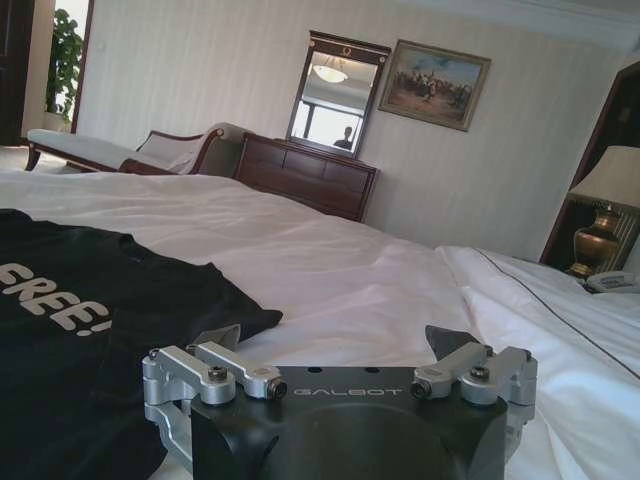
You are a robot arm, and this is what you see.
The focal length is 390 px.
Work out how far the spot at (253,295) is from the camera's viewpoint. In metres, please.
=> The camera is 0.626 metres from the spot at (253,295).
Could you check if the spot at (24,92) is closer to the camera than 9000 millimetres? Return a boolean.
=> True
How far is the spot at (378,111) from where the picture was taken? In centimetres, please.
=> Estimated at 351.4 centimetres.
